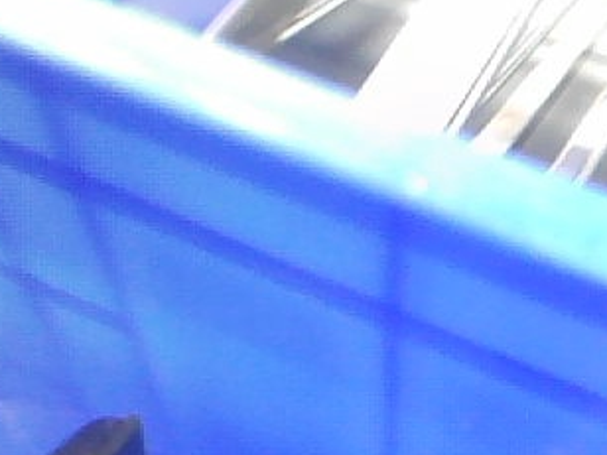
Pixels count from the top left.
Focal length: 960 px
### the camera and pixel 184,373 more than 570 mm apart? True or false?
false

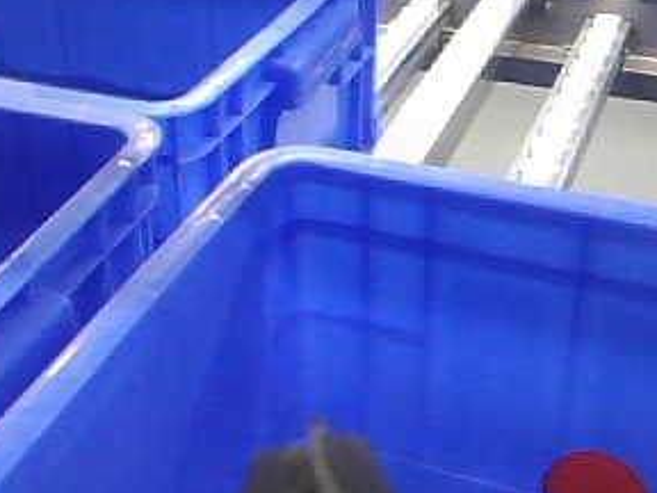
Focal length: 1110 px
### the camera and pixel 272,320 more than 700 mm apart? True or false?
false

